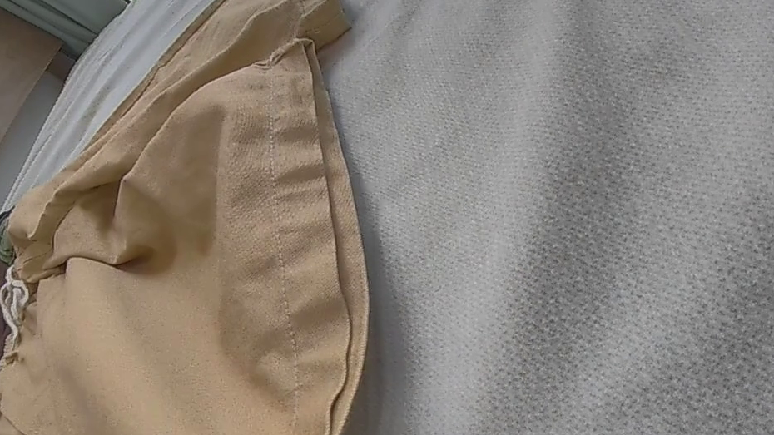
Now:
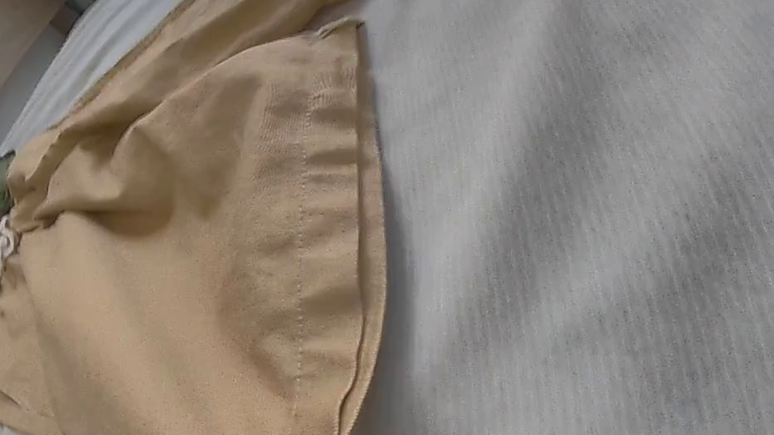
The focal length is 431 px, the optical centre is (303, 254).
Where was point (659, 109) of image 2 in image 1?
[690, 144]
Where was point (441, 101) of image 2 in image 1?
[450, 146]
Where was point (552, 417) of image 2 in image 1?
out of view
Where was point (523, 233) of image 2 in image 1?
[553, 296]
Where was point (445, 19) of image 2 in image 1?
[445, 52]
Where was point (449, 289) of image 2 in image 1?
[476, 363]
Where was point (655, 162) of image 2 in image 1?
[691, 207]
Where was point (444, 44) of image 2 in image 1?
[446, 81]
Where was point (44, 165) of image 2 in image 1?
[46, 220]
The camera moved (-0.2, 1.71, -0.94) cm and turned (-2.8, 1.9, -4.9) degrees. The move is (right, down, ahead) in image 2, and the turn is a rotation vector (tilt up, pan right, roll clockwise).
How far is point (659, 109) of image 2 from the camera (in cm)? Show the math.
In image 1: (690, 144)
Lens distortion: too large to triangulate
Depth ≈ 9.8 cm
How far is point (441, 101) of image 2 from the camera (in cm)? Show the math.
In image 1: (450, 146)
Lens distortion: too large to triangulate
Depth ≈ 15.3 cm
